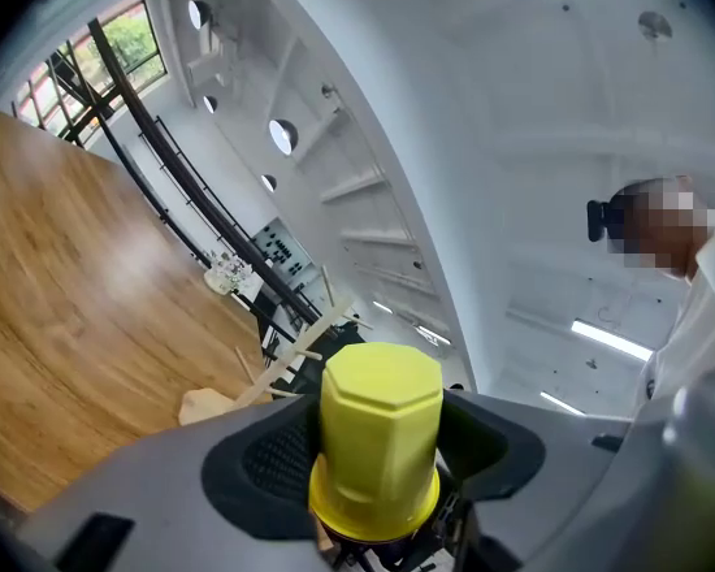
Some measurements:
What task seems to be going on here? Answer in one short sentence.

A yellow cup seems to be being moved, perhaps to hang it on the wooden rack.

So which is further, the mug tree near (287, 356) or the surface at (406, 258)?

The surface at (406, 258)

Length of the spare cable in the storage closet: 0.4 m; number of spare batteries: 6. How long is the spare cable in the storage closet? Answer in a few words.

0.4 m

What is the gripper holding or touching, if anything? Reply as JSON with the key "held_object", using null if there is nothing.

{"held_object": "yellow cup"}

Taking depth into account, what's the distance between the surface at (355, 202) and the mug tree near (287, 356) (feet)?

18.3 feet

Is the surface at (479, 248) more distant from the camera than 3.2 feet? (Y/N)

Y

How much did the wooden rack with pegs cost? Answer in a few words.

Can't tell from the photo.

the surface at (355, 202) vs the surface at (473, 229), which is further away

The surface at (355, 202)

